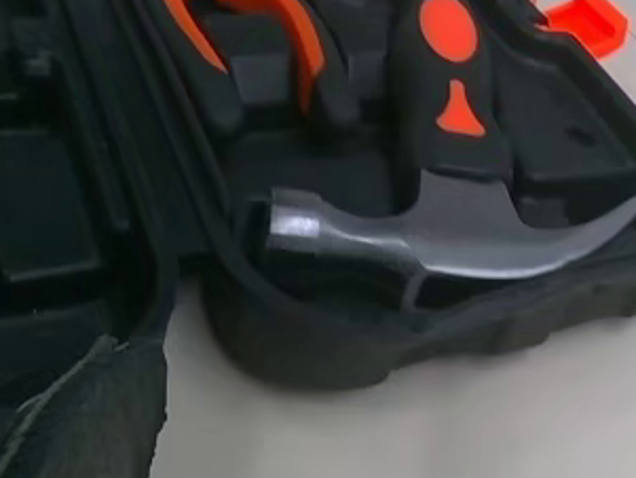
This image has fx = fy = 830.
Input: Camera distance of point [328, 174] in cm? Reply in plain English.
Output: Around 22.3 cm.
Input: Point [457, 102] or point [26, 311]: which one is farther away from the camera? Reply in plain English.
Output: That would be point [457, 102].
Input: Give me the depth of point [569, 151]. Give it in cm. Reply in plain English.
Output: 24.1 cm.
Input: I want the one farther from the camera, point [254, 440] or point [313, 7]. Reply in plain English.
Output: Point [313, 7].
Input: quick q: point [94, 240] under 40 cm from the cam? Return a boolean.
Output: True
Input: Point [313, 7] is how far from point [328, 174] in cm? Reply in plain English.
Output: Just about 7.4 cm.
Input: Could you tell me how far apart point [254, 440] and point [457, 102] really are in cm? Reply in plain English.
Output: I'd say 11.2 cm.
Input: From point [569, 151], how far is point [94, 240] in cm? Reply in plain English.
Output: About 13.6 cm.
